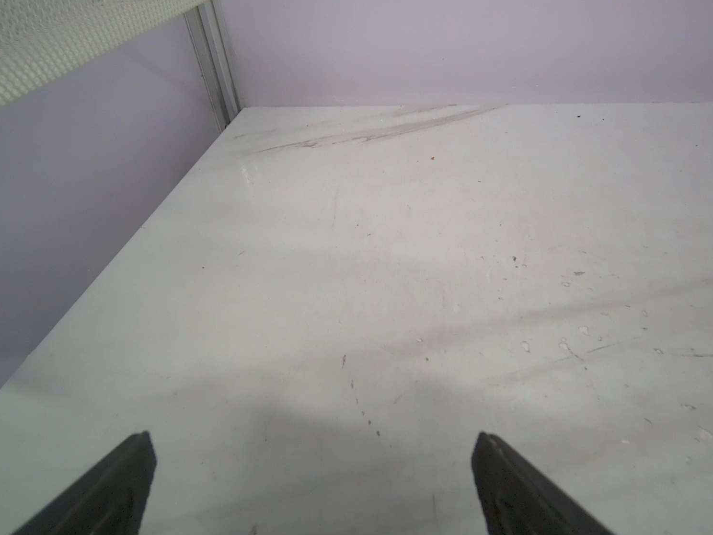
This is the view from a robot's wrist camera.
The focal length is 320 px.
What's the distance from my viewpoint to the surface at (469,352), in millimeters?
About 183 millimeters

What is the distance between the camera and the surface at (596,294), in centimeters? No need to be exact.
About 21 centimeters

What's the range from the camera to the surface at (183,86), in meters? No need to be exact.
About 0.36 meters

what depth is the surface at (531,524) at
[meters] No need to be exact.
About 0.08 meters

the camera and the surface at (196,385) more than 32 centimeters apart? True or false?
False

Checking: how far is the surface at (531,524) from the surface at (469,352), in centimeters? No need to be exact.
About 11 centimeters

